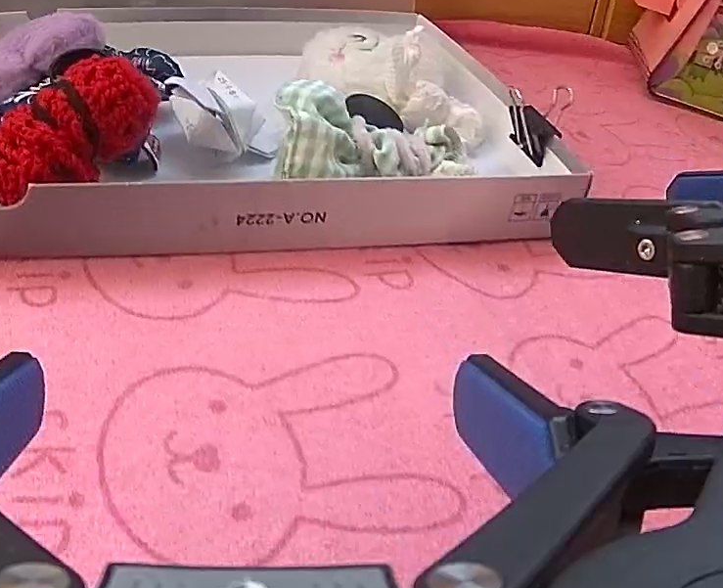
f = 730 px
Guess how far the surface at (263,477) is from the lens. The depth of the surface at (263,477) is 21.7 centimeters.
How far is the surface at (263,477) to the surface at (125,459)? The distance separating the surface at (263,477) and the surface at (125,459) is roughly 4.2 centimeters.
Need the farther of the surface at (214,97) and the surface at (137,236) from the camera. Between the surface at (214,97) and the surface at (137,236), the more distant from the lens is the surface at (214,97).
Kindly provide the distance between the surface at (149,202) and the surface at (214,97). The surface at (214,97) lies at a distance from the surface at (149,202) of about 8.5 centimeters.
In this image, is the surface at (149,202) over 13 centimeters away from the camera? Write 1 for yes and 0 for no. 1
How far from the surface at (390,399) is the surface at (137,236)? The surface at (390,399) lies at a distance from the surface at (137,236) of about 11.7 centimeters.
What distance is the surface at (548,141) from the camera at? The camera depth at the surface at (548,141) is 36.7 centimeters.
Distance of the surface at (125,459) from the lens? The surface at (125,459) lies at roughly 21.1 centimeters from the camera.
